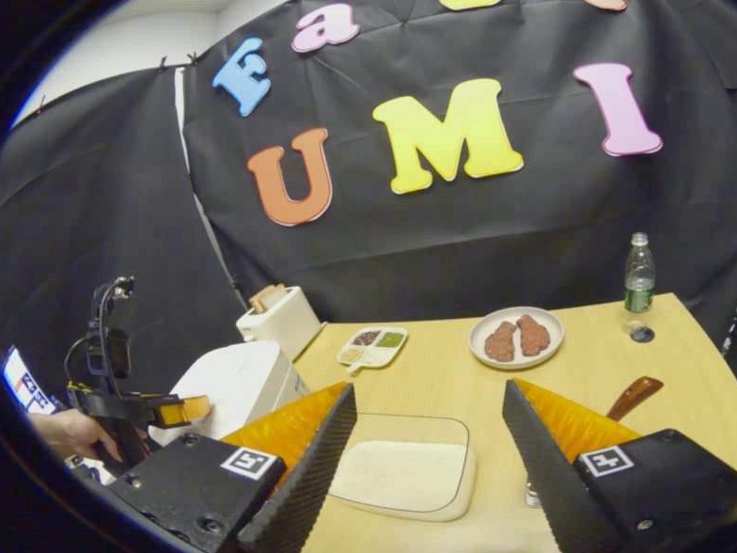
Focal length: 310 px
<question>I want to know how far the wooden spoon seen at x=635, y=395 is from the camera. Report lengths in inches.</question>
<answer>It's about 6.4 in away.</answer>
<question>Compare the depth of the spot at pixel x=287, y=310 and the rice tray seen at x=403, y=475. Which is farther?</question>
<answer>The spot at pixel x=287, y=310 is further.</answer>
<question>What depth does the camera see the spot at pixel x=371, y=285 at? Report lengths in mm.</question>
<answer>Maybe 914 mm.</answer>
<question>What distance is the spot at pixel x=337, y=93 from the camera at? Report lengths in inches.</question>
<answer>About 29.8 in.</answer>
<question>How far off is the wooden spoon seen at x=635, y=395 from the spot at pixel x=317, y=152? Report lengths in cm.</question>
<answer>roughly 94.7 cm</answer>
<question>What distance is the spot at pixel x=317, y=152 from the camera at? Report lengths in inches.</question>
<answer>It's about 33.0 in away.</answer>
